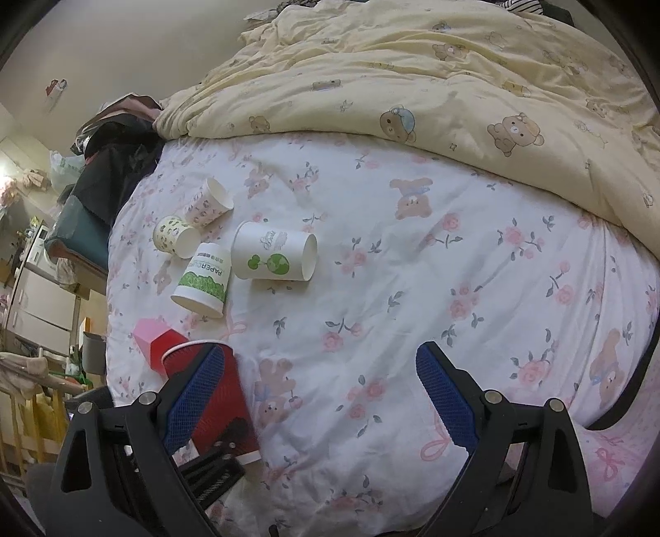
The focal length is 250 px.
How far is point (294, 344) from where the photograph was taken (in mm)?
261

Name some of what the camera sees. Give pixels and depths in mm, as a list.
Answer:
- yellow bear-print duvet (433, 83): 267 mm

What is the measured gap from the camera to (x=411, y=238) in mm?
250

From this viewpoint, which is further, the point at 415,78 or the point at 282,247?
the point at 415,78

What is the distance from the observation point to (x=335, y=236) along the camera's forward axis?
292 millimetres

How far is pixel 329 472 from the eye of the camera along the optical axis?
0.18m

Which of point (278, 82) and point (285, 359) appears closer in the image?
point (285, 359)

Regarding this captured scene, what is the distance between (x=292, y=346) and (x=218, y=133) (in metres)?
0.53

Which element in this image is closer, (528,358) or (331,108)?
(528,358)

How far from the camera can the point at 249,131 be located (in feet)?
1.50

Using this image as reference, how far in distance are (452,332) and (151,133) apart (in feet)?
4.25

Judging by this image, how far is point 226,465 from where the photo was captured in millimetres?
131

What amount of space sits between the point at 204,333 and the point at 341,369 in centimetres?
19.6

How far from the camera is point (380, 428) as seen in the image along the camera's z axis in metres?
0.18

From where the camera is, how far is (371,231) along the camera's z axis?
0.896ft

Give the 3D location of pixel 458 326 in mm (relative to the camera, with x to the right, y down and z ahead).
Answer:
(120, 45, 192)

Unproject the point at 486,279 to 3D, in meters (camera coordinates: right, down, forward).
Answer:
(0.153, 0.004, 0.196)

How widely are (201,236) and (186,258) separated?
46mm
